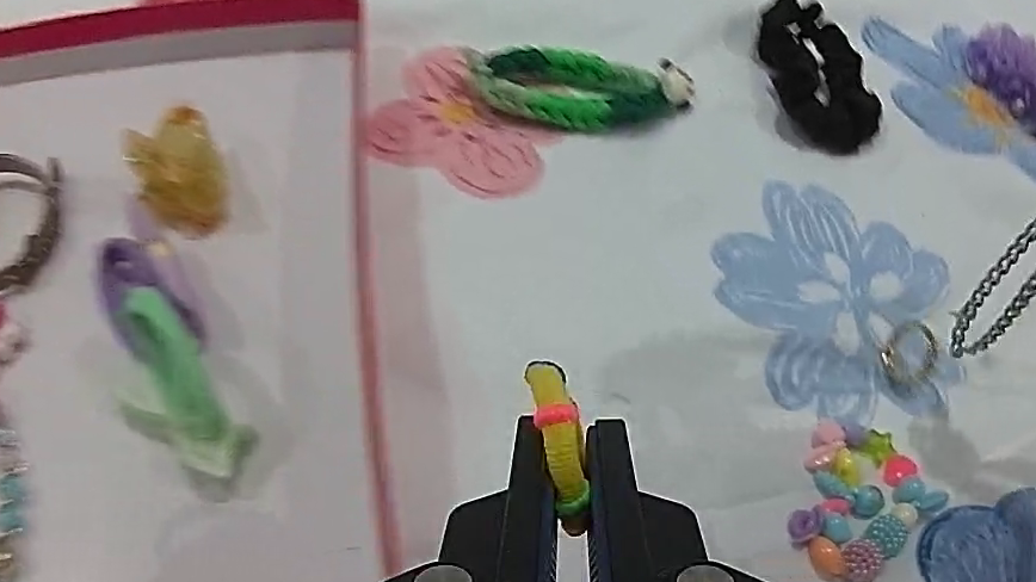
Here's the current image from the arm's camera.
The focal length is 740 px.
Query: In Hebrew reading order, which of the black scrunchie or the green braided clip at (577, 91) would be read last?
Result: The green braided clip.
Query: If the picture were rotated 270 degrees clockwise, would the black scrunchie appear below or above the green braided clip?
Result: Above.
